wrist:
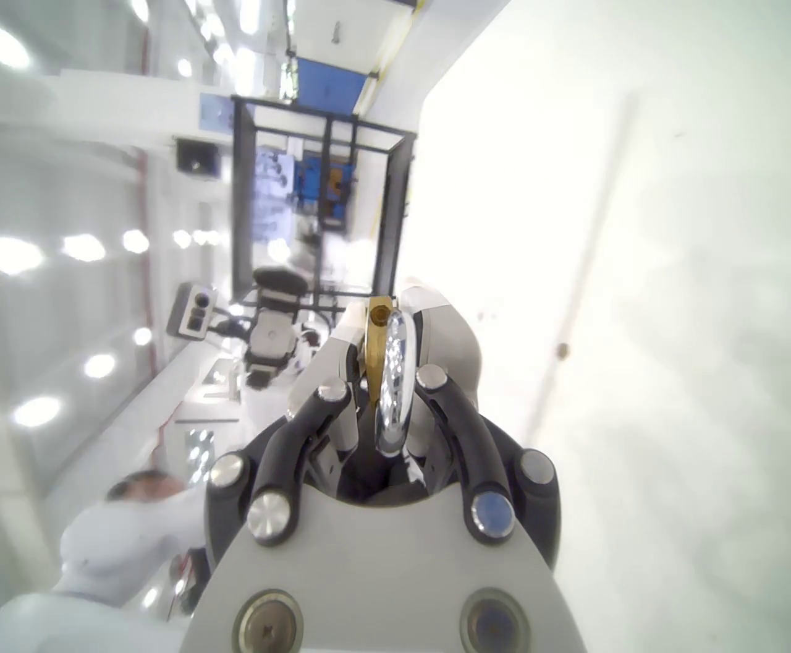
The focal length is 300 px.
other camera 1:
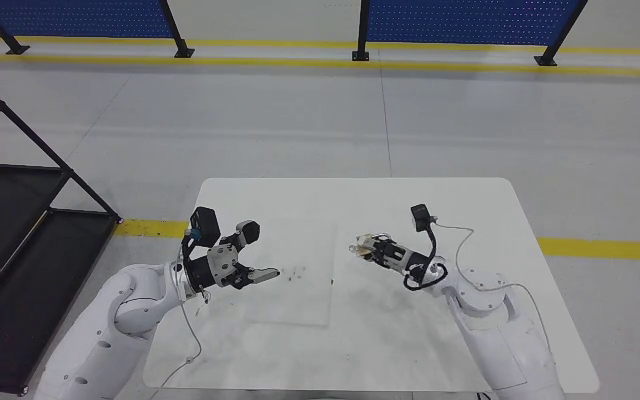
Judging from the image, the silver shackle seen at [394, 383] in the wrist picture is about 4.6 centimetres long.
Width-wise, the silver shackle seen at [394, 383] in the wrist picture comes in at 1.0 centimetres.
